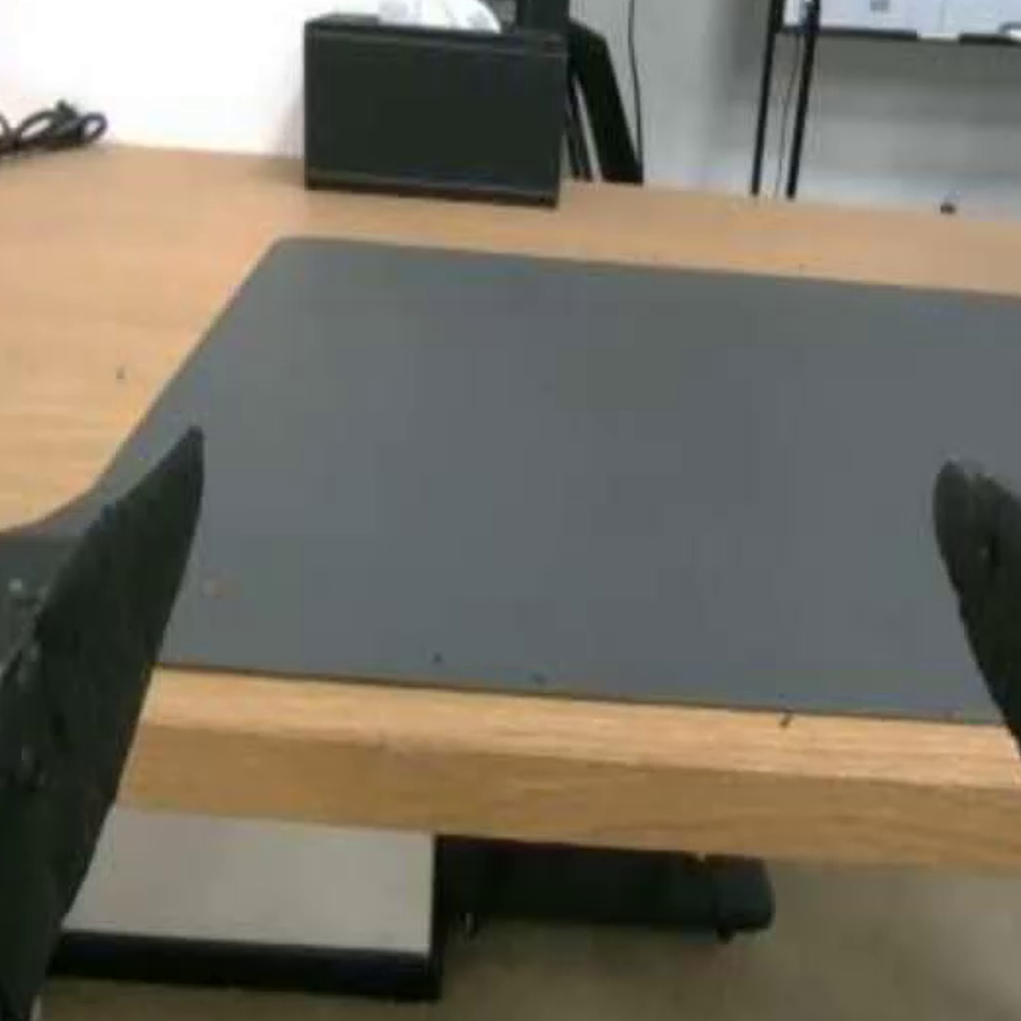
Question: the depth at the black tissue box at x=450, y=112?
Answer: About 29.0 in

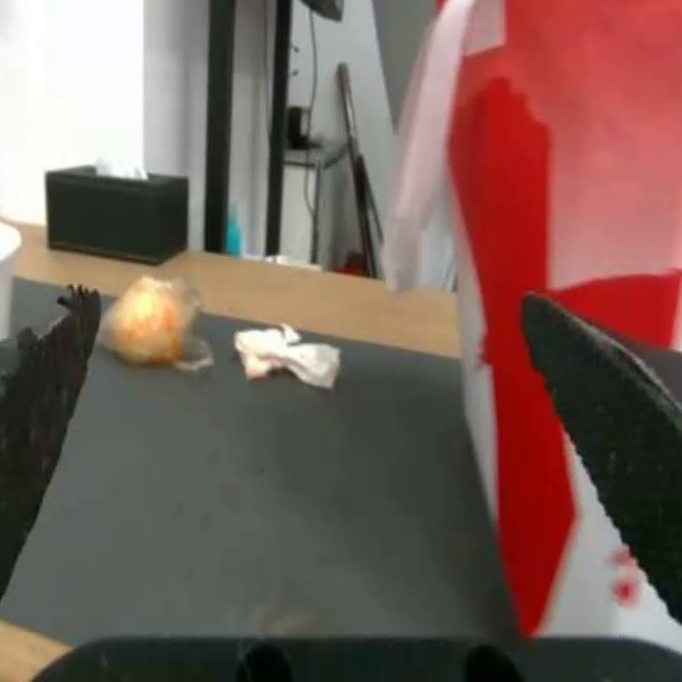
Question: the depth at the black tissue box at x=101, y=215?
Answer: About 31.8 in

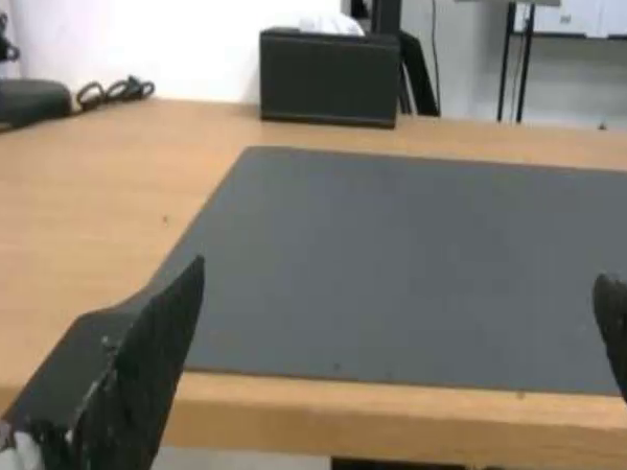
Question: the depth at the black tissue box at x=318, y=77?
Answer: About 29.0 in

